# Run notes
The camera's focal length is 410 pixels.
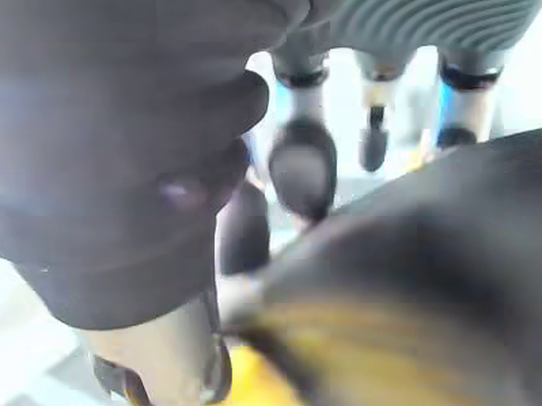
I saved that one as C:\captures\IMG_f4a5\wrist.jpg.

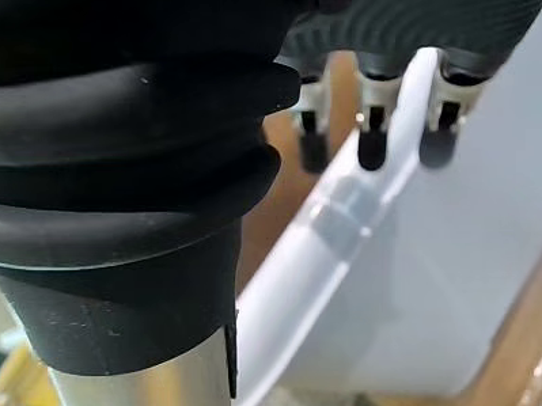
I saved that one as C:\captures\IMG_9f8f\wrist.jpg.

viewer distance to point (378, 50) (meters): 0.095
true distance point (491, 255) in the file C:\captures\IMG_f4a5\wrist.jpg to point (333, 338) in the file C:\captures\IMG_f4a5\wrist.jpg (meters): 0.045
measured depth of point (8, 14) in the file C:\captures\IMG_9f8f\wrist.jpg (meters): 0.047
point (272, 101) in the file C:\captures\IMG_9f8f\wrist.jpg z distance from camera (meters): 0.065
